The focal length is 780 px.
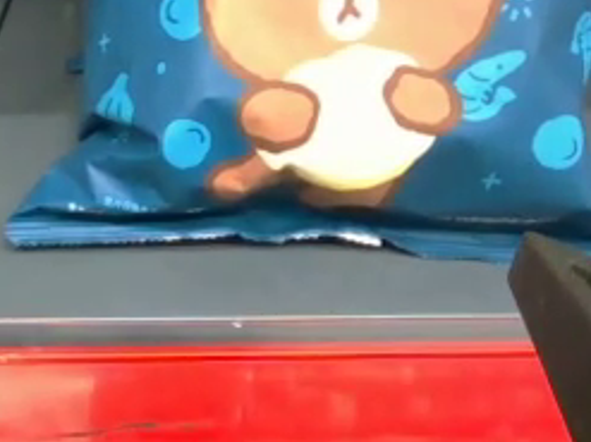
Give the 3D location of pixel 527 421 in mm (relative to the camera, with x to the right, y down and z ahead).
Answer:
(66, 59, 240)

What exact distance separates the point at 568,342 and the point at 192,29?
14.6 cm

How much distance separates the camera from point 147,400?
221 millimetres

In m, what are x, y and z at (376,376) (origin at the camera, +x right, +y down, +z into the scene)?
(0.023, 0.045, 0.229)

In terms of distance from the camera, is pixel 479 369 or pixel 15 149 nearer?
pixel 479 369

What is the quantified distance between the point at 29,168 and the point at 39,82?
0.237ft

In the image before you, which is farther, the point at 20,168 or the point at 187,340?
the point at 20,168

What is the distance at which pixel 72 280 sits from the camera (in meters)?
0.23

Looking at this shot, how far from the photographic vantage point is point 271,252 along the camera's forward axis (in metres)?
0.25

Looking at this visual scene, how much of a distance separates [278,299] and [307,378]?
0.97 inches

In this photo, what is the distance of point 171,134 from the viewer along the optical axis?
225mm

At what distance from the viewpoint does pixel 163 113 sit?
0.23 m

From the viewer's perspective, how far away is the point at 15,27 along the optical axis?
38.5 centimetres

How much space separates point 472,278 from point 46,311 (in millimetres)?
129

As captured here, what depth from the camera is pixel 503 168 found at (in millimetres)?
239

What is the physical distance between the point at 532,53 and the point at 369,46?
1.76 inches

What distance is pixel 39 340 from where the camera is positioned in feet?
0.72

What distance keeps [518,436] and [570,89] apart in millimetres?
100

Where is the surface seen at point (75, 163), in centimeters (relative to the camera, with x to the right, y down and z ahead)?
(-6.9, -1.8, 24.4)

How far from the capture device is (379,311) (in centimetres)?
23.4
